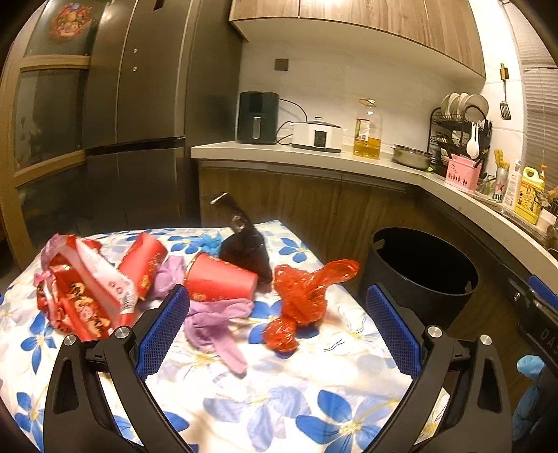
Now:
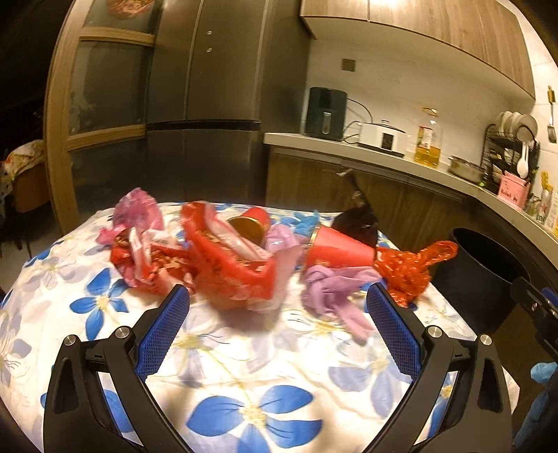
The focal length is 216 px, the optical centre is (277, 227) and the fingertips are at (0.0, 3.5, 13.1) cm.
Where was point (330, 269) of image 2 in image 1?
[204, 303]
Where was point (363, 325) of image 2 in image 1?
[238, 359]
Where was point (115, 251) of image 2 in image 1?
[39, 299]
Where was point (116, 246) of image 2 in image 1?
[38, 295]
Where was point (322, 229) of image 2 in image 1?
[200, 260]
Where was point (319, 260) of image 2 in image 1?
[196, 293]
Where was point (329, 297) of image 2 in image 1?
[201, 332]
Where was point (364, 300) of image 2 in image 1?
[250, 330]
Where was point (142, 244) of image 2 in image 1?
[52, 293]
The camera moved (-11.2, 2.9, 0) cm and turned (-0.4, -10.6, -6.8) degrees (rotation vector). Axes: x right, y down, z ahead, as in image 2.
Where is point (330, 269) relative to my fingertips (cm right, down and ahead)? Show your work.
Match in image 1: (204, 303)
Lens distortion: too large to triangulate
Estimated depth ≈ 23.9 cm
Right of the camera ≈ 6.1 cm
Down from the camera ≈ 4.7 cm
Offset = (right, down, depth) - fingertips = (6.1, 4.7, 23.9) - (0.0, 3.5, 13.1) = (6.1, 1.2, 10.8) cm
Would closing now pinch that exact spot? no
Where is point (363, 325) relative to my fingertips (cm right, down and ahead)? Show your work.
Match in image 1: (238, 359)
Lens distortion: too large to triangulate
Estimated depth ≈ 20.1 cm
Right of the camera ≈ 9.2 cm
Down from the camera ≈ 10.5 cm
Offset = (right, down, depth) - fingertips = (9.2, 10.5, 20.1) - (0.0, 3.5, 13.1) = (9.2, 7.0, 7.0) cm
Would closing now pinch that exact spot? no
